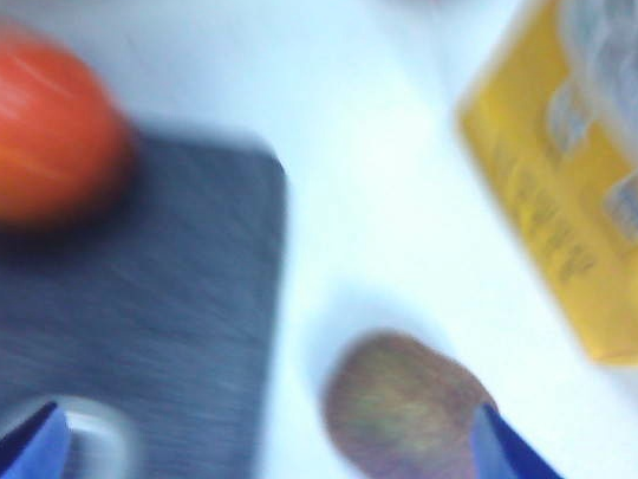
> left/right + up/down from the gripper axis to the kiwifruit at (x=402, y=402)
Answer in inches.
right: 1.5 in, down: 3.3 in
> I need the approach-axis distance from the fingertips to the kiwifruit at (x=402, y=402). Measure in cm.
7.3 cm
